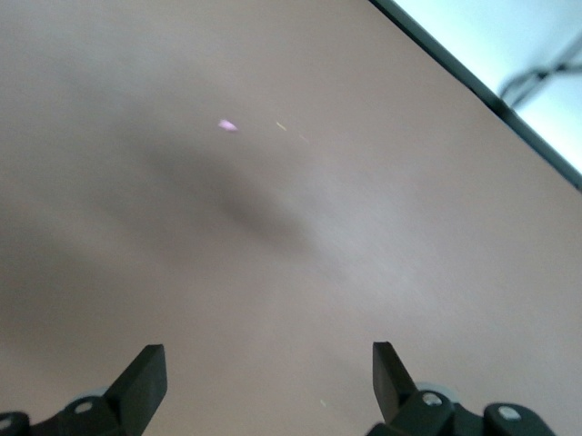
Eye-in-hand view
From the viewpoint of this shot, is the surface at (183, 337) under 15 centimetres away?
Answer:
Nope
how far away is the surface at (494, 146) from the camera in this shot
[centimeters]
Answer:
31.8
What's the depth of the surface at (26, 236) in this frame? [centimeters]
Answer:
30.9
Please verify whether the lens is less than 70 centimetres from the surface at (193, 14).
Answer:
Yep
